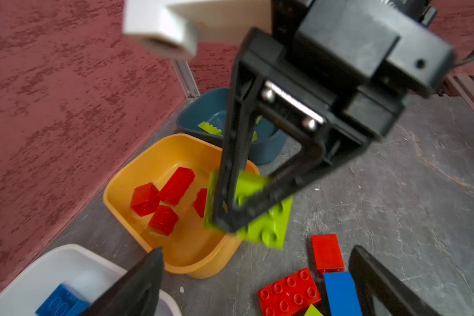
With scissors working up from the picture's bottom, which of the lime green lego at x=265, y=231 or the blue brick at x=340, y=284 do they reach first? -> The blue brick.
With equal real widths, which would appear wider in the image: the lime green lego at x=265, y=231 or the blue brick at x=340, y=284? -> The lime green lego.
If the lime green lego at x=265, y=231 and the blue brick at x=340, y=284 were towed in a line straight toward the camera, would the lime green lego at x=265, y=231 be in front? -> Yes.
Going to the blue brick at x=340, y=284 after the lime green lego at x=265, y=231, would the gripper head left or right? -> Right.
